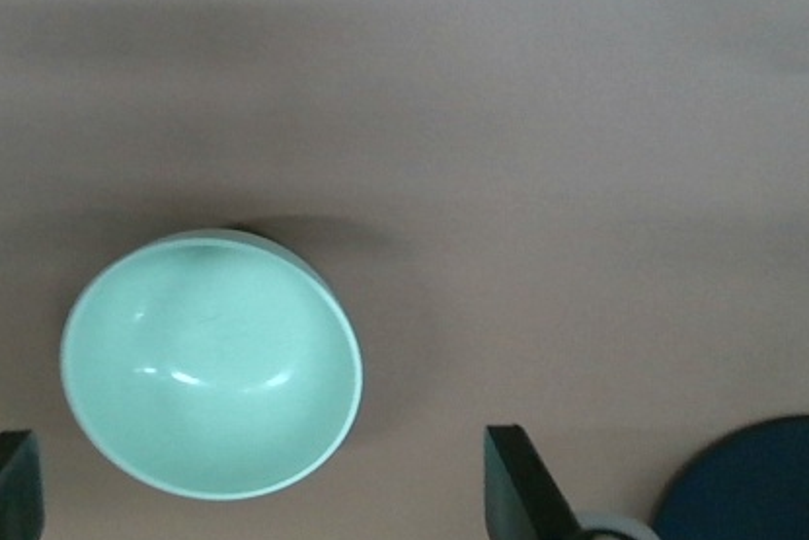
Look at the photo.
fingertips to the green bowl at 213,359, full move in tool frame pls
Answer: It's 3.9 cm to the left, 6.6 cm down and 21.5 cm forward in the gripper's frame.
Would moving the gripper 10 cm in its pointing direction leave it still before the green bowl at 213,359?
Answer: Yes.
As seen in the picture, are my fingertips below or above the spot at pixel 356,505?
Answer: The fingertips appear above the spot at pixel 356,505 in the picture.
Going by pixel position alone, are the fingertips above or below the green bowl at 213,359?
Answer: In the photo, the fingertips are below the green bowl at 213,359.
